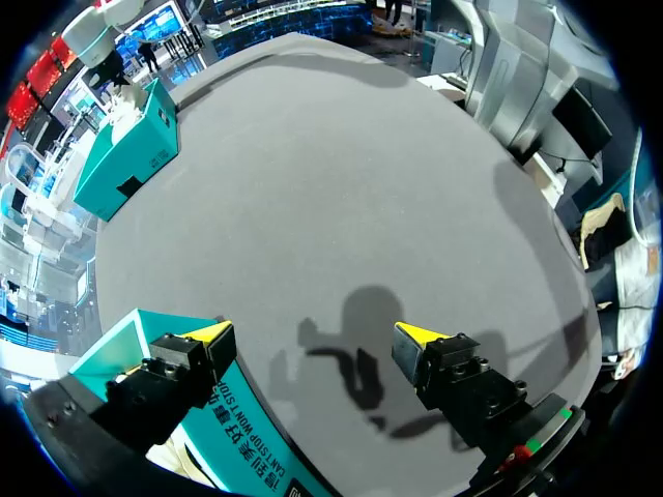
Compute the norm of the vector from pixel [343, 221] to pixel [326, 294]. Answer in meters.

0.100 meters

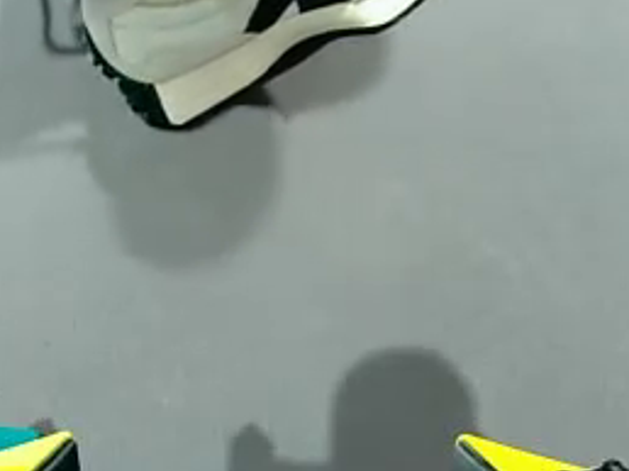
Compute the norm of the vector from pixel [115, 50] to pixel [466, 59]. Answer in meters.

0.224 meters

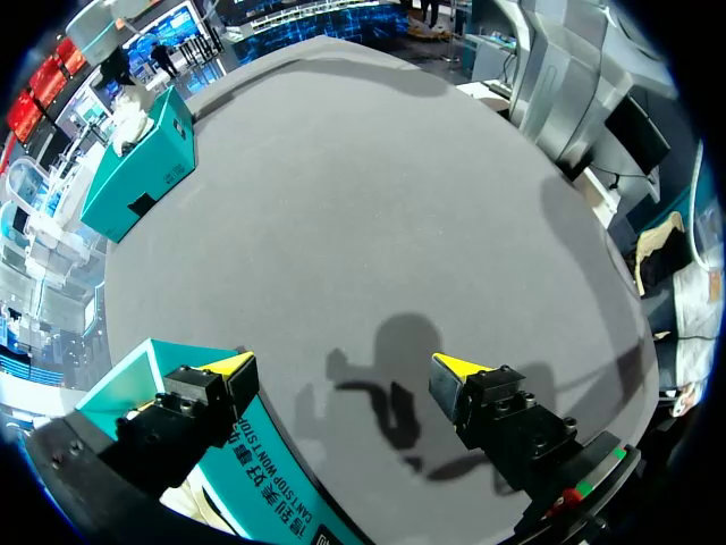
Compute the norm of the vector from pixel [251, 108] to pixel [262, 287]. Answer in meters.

0.475 meters

